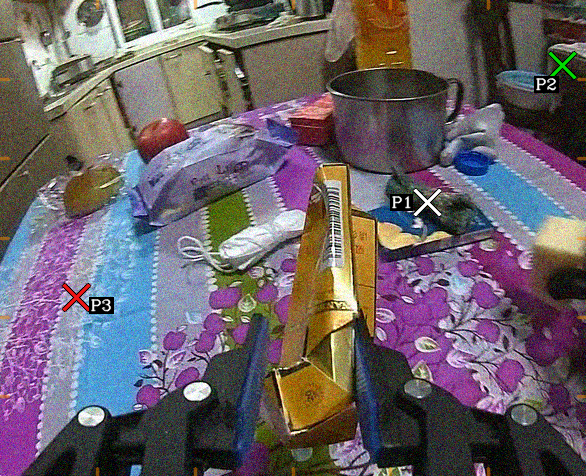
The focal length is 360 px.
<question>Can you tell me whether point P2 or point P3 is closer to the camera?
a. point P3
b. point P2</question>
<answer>a.</answer>
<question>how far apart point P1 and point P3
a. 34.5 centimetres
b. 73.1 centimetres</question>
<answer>a.</answer>
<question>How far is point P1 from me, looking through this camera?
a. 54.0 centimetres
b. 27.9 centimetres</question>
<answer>b.</answer>
